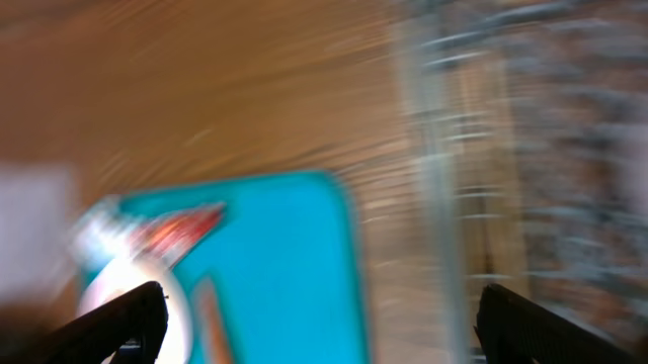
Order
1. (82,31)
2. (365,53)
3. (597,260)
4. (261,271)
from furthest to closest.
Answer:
(82,31), (261,271), (365,53), (597,260)

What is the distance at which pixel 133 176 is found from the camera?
46.7cm

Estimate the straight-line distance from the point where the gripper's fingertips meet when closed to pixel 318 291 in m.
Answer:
0.278

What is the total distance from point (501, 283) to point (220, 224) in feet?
1.017

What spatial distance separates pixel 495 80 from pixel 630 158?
118 mm

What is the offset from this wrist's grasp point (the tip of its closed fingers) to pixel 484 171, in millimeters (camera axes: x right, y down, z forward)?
(147, -43, 200)

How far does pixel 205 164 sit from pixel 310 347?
9.95 inches

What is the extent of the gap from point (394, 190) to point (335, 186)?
6.2cm

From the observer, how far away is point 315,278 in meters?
0.360

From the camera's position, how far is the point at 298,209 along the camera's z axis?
1.206 ft

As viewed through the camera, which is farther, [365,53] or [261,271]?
[261,271]

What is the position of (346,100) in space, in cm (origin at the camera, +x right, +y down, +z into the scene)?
(2.7, -8.5, 34.9)

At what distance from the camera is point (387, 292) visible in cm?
33.2

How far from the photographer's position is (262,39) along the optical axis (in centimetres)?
38.7

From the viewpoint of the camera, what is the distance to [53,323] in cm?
53.4

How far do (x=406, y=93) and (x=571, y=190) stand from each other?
16.5 cm

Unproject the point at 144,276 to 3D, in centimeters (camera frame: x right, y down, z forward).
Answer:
(-23.6, 12.8, 43.5)

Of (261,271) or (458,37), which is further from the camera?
(261,271)

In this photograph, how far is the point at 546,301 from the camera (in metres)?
0.273

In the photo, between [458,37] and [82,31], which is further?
[82,31]

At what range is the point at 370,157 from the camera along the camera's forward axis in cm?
34.0

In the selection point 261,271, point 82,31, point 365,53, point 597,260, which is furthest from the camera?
point 82,31

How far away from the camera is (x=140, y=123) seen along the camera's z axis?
46.2cm

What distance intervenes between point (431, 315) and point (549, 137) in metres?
0.194

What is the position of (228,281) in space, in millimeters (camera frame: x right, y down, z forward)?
(-114, 124, 402)

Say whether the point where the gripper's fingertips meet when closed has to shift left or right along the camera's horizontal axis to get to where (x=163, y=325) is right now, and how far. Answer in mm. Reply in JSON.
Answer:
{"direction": "left", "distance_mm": 46}

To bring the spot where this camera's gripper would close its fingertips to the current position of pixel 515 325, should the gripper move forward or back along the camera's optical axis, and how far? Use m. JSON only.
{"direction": "back", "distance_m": 0.018}
